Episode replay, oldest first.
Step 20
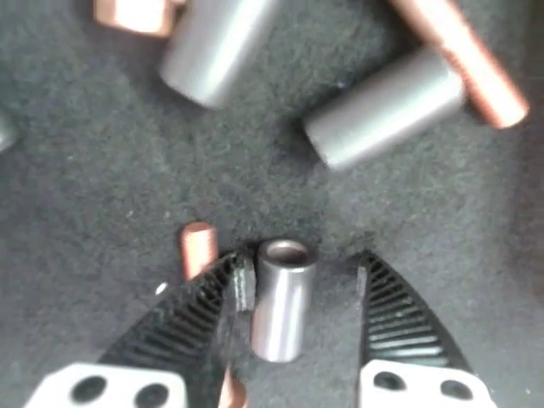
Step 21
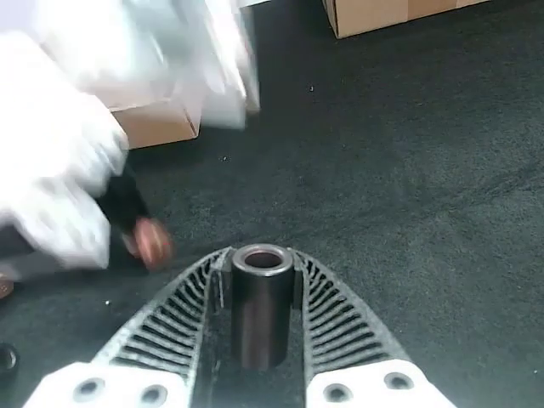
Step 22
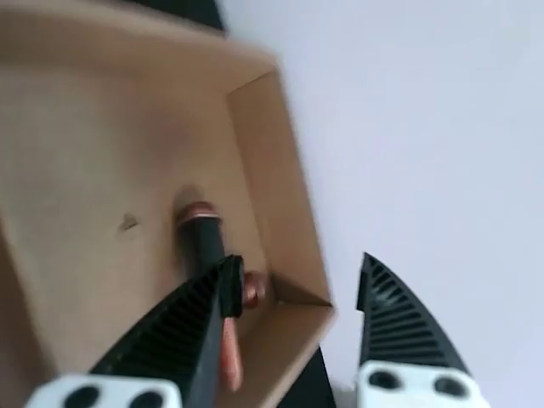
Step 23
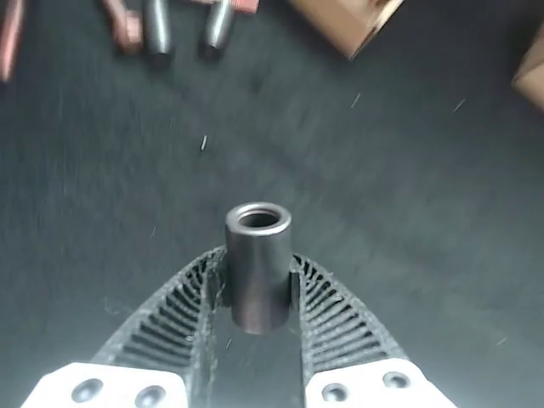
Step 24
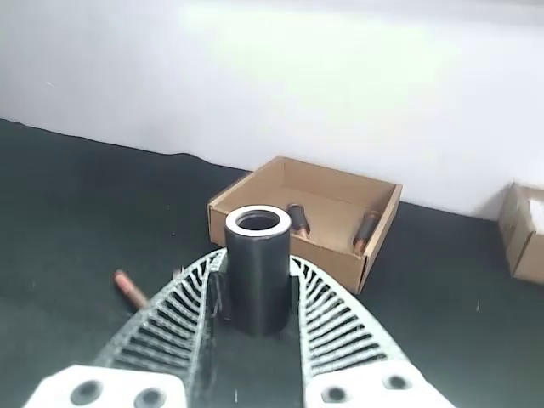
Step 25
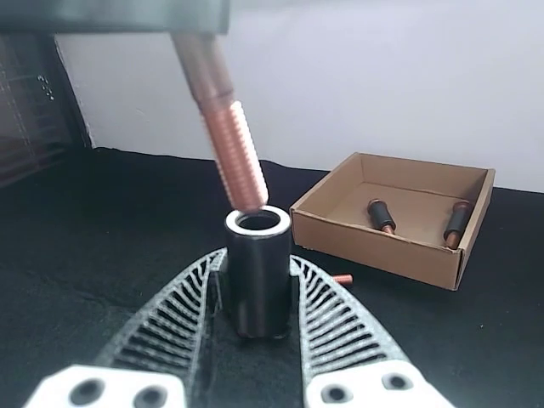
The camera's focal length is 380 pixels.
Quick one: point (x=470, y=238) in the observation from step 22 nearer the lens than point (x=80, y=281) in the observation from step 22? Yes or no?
No.
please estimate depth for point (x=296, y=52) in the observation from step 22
24.2 centimeters.
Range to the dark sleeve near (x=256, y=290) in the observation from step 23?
Estimated at 11.9 centimeters.
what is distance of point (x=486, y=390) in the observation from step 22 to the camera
Point (x=486, y=390) in the observation from step 22 sits about 26.0 centimeters away.
